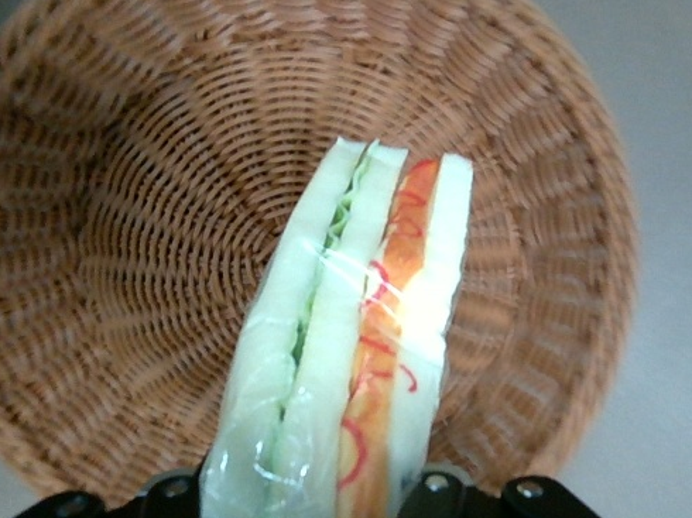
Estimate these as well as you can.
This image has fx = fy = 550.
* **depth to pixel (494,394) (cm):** 27
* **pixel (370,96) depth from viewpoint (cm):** 26
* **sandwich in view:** Yes
